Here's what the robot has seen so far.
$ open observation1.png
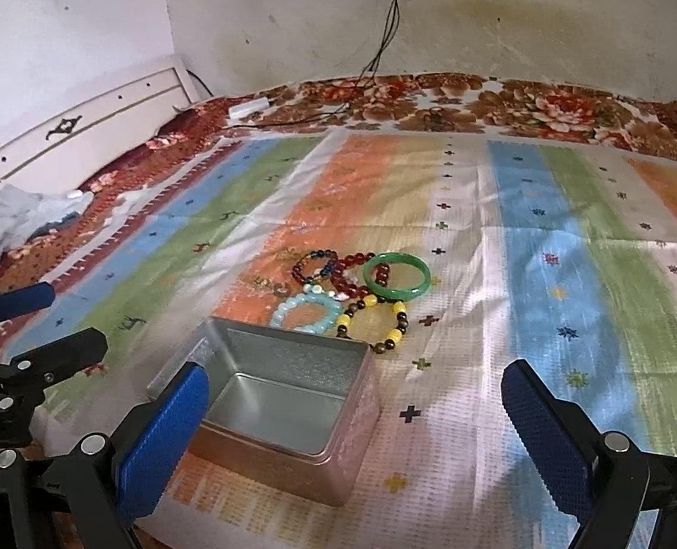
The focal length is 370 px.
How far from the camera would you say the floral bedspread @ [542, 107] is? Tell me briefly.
Roughly 80.8 cm.
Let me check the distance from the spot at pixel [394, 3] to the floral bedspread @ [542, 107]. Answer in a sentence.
It's about 54.8 cm.
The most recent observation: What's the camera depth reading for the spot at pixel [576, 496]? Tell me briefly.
Around 5.8 cm.
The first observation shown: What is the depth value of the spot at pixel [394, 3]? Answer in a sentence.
It's about 89.7 cm away.
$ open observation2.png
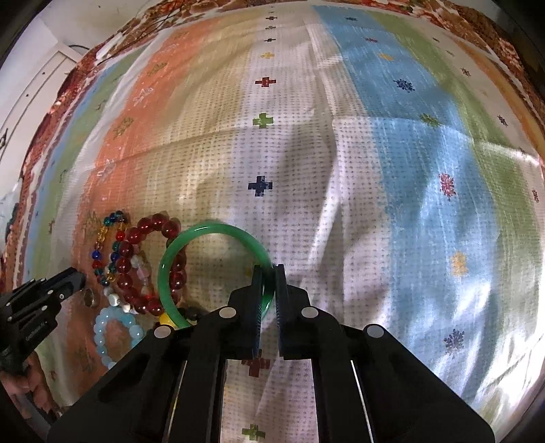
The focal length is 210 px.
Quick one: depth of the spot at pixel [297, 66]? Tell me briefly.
17.1 cm.
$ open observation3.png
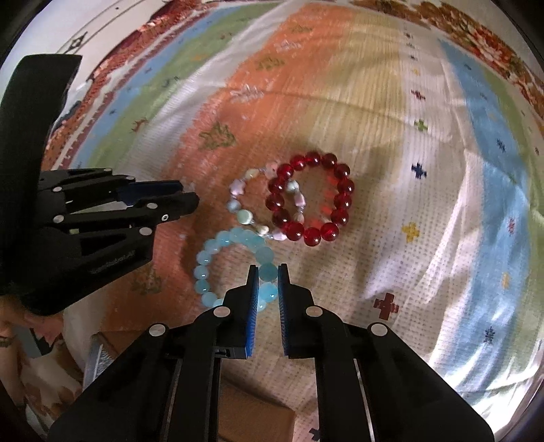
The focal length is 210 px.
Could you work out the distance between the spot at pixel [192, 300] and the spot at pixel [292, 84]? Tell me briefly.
Around 23.4 cm, point to point.
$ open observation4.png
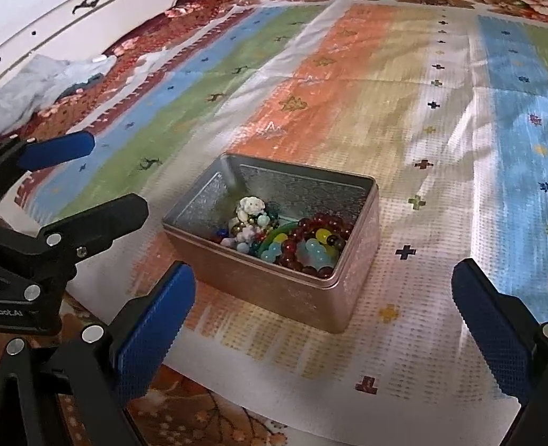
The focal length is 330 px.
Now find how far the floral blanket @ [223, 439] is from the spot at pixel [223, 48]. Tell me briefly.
69.3 cm
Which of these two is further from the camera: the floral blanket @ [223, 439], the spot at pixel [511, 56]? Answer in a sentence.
The spot at pixel [511, 56] is farther.
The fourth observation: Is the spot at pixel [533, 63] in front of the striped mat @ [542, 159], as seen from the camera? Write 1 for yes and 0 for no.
0
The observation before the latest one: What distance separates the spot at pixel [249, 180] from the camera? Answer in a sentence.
The camera is 16.8 cm from the spot at pixel [249, 180].
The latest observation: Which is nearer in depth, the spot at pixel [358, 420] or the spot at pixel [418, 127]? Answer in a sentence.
The spot at pixel [358, 420] is closer to the camera.
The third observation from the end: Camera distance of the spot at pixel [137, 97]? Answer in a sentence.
Its depth is about 21.7 cm.
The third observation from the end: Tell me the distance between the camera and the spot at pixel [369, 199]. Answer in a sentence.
I'd say 12.1 cm.
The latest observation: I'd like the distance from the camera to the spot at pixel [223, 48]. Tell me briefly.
Around 63.5 cm.
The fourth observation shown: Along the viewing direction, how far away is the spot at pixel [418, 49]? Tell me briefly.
Roughly 46.2 cm.
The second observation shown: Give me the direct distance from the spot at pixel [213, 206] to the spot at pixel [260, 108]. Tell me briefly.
9.2 cm or so.
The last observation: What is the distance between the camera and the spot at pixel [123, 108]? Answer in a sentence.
It's about 55.9 cm away.
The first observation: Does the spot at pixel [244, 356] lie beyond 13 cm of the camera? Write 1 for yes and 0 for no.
1
